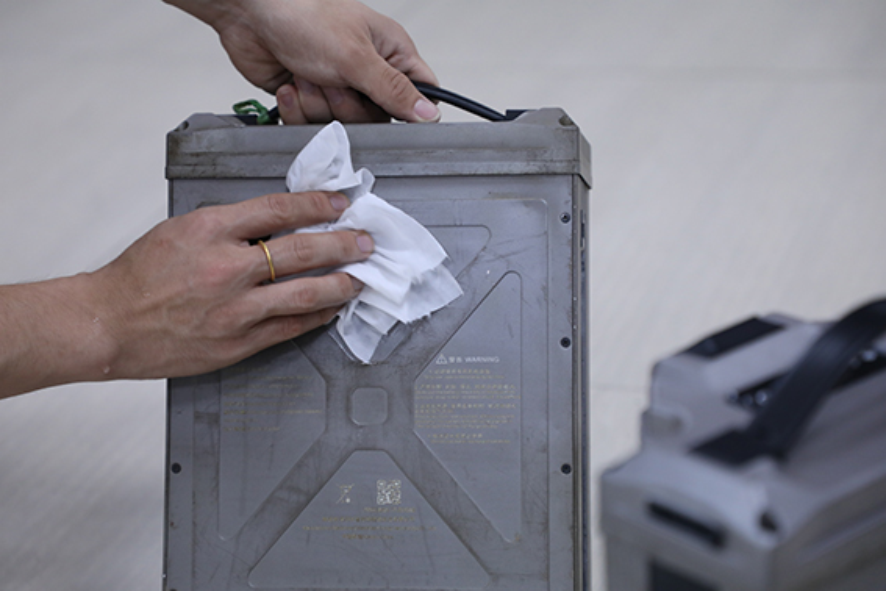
camera range to the white cloth near 396,247 (millimetres):
546
which farther the black handle near 425,91 vs the surface at 213,288:
black handle near 425,91
depth of the surface at 314,333 (millimetres):
560
